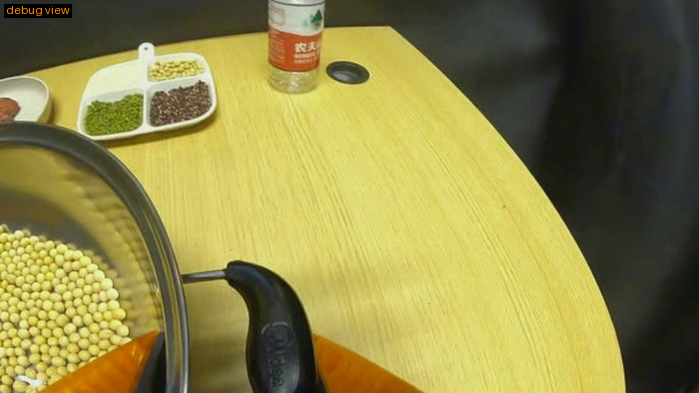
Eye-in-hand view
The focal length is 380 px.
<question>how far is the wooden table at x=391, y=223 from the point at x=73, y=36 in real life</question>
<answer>about 0.513 metres</answer>
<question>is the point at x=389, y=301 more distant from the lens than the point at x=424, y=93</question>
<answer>no</answer>
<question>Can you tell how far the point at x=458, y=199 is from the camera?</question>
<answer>about 0.338 metres</answer>
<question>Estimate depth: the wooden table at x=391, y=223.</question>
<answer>about 0.308 metres</answer>
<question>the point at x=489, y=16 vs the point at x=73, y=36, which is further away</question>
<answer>the point at x=489, y=16</answer>
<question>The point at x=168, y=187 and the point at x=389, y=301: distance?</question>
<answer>about 0.217 metres</answer>
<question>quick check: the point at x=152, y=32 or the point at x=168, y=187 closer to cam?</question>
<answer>the point at x=168, y=187</answer>
